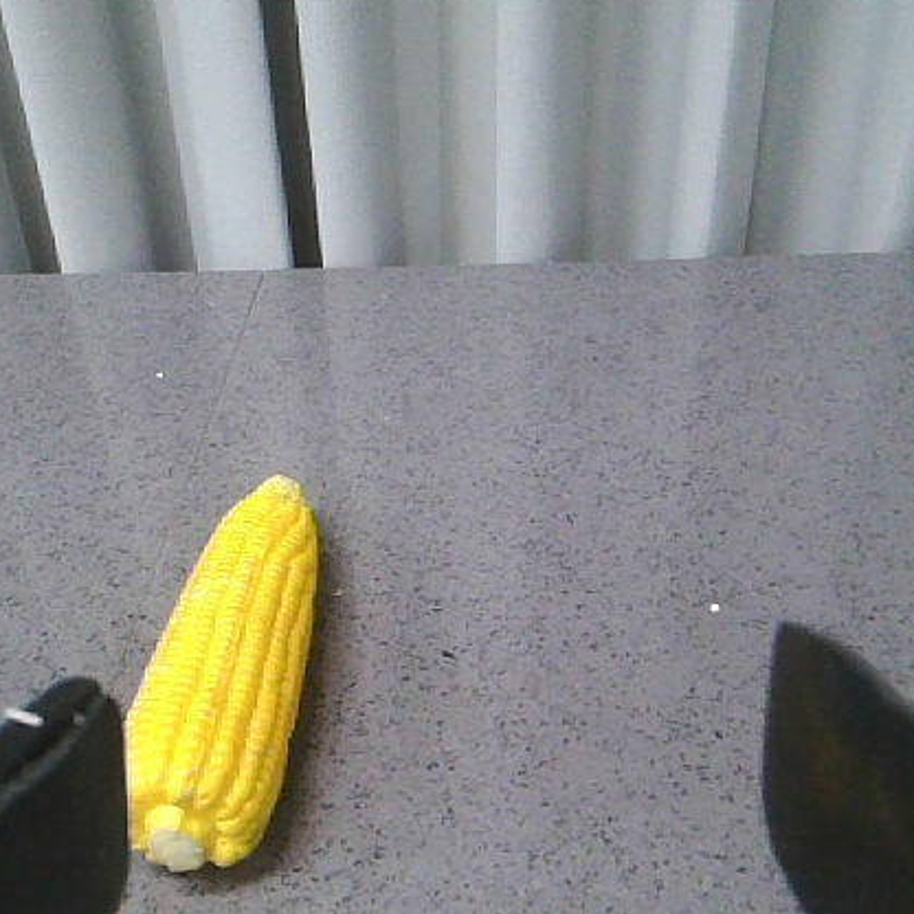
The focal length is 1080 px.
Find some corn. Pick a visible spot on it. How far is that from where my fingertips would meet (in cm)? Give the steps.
Where the fingertips would meet: pixel (457, 748), depth ≈ 11.7 cm
Corn: pixel (209, 723), depth ≈ 32.0 cm
Forward = object depth − fingertip depth = 32.0 − 11.7 = 20.3 cm
Right of the fingertips ≈ -6.8 cm
Down from the fingertips ≈ 4.9 cm
Total distance = √(forward² + right² + down²) = √(20.3² + (-6.8)² + 4.9²) = 22.0 cm
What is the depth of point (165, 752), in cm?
31.3
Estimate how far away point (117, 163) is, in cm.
69.8
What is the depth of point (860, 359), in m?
0.586
